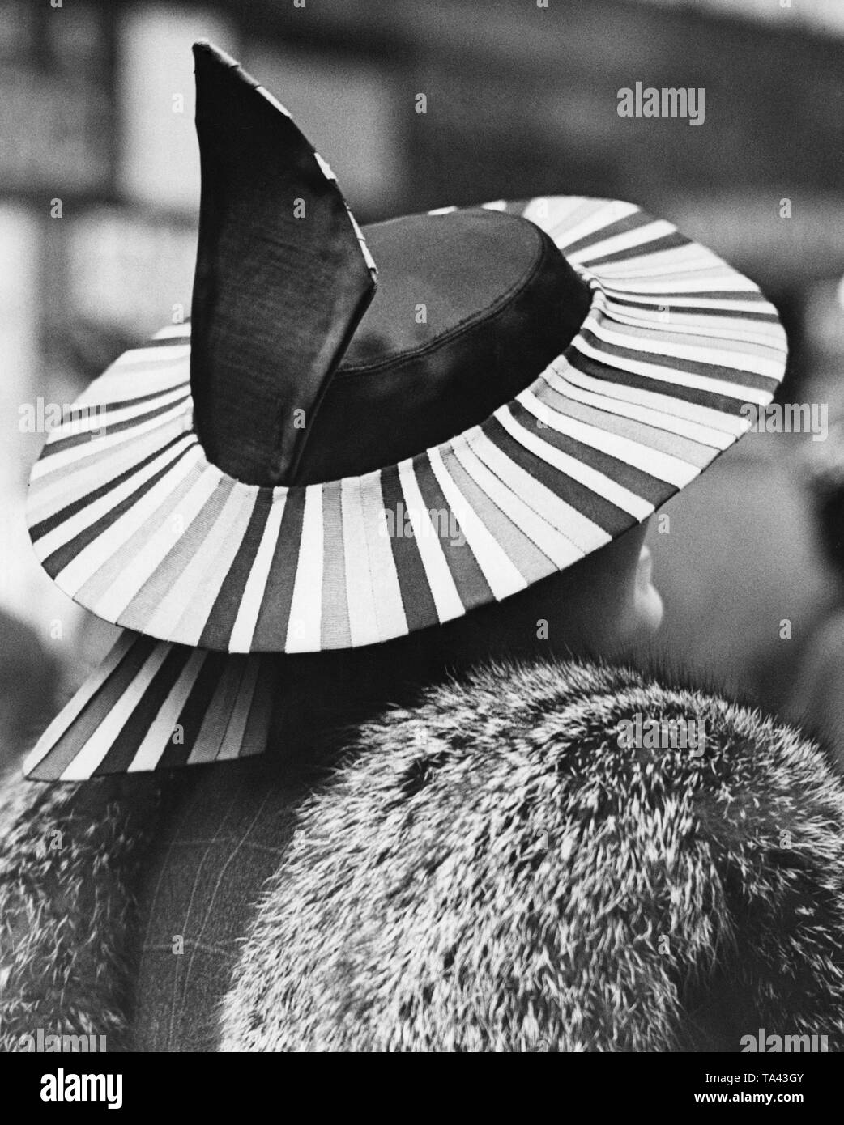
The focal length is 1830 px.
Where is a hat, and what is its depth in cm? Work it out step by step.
Pixel: (369, 431)
Edge pixels: (71, 594), (707, 251)
Size in the image = √((707 − 71)² + (594 − 251)²) = 723 px
Actual size ≈ 34.8 cm
Depth = focal length × actual size / size in the image = 1830 × 34.8 / 723 = 88.1 cm
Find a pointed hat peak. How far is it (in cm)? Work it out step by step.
Pixel: (265, 277)
Edge pixels: (231, 57), (274, 483)
Size in the image = √((274 − 231)² + (483 − 57)²) = 428 px
Actual size ≈ 20.2 cm
Depth = focal length × actual size / size in the image = 1830 × 20.2 / 428 = 86.4 cm
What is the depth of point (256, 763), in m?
0.934
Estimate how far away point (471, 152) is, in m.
1.152
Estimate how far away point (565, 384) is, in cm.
88.9
